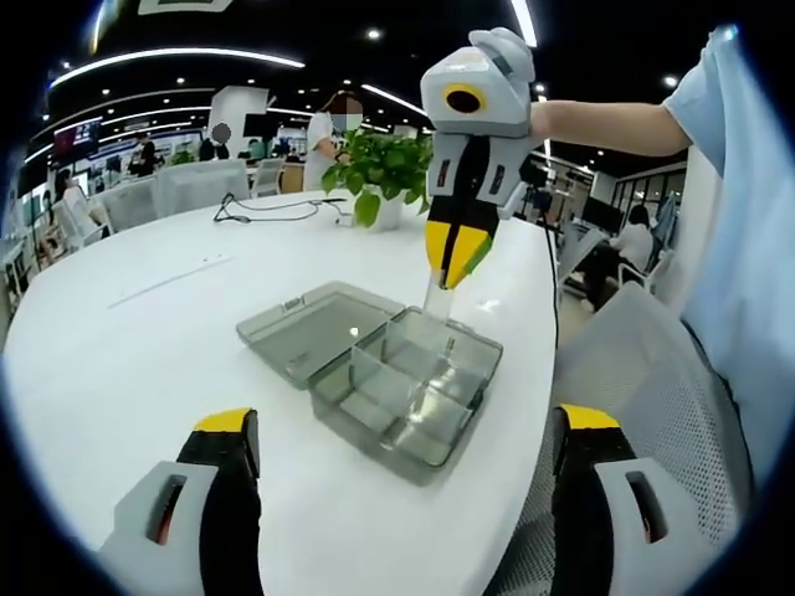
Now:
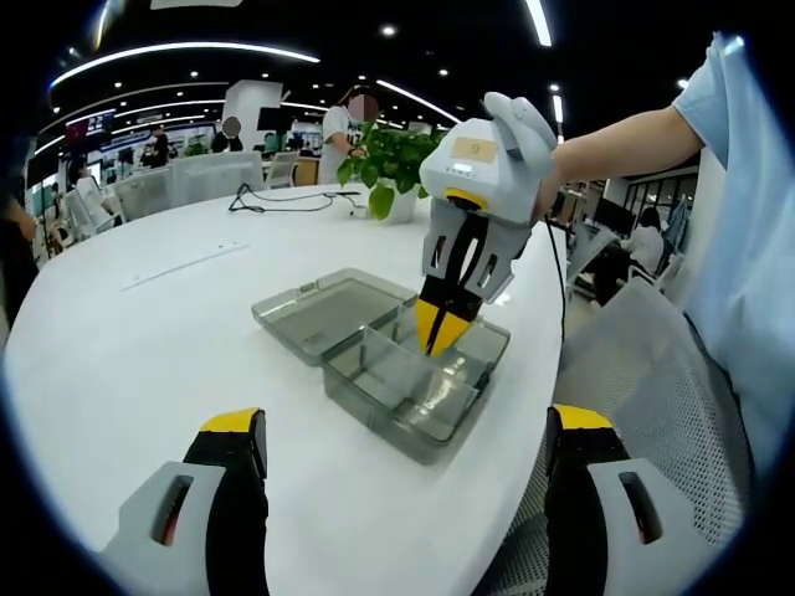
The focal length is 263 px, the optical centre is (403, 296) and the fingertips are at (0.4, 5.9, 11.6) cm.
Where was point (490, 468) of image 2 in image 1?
[486, 487]
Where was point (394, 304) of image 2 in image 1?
[382, 320]
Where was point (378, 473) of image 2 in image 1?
[372, 497]
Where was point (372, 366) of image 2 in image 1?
[361, 385]
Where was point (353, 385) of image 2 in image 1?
[340, 409]
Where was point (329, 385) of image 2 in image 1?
[317, 408]
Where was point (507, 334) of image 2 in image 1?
[500, 347]
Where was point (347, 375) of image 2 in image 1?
[333, 399]
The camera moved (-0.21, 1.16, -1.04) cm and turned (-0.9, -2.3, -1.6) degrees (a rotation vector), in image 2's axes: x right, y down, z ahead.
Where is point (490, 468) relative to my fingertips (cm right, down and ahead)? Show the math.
Match in image 1: (486, 487)
Lens distortion: too large to triangulate
Estimated depth ≈ 17.1 cm
Right of the camera ≈ 7.0 cm
Down from the camera ≈ 14.0 cm
Offset = (right, down, depth) − fingertips = (7.0, 14.0, 17.1) − (0.4, 5.9, 11.6) = (6.6, 8.1, 5.5) cm
Would closing now pinch that exact spot? no
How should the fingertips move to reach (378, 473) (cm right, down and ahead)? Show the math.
Match in image 1: (372, 497)
Lens distortion: too large to triangulate
Estimated depth ≈ 15.9 cm
Right of the camera ≈ -1.9 cm
Down from the camera ≈ 12.9 cm
Offset = (right, down, depth) − fingertips = (-1.9, 12.9, 15.9) − (0.4, 5.9, 11.6) = (-2.3, 7.0, 4.3) cm
Would closing now pinch that exact spot? no
